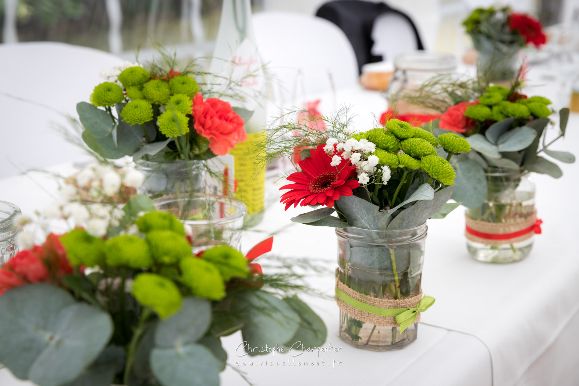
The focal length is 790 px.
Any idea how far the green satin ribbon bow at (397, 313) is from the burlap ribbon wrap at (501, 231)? 10.2 inches
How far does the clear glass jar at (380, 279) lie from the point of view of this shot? 28.7 inches
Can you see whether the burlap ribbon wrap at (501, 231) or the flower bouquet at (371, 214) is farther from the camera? the burlap ribbon wrap
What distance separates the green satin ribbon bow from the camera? 28.8 inches
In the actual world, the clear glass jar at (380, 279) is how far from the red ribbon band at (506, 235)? 10.7 inches
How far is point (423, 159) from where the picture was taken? 26.6 inches
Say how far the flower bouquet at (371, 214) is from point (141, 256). 9.2 inches
